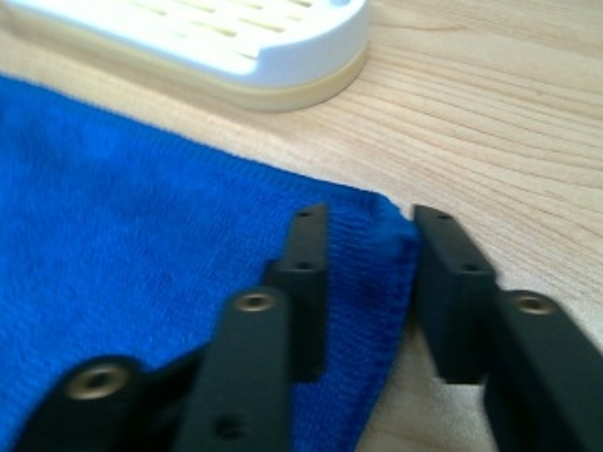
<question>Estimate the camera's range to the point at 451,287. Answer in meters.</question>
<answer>0.071 m.</answer>
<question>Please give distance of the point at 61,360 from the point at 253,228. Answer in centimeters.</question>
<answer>5.0 cm.</answer>
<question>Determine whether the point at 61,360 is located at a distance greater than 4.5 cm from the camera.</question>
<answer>Yes.</answer>
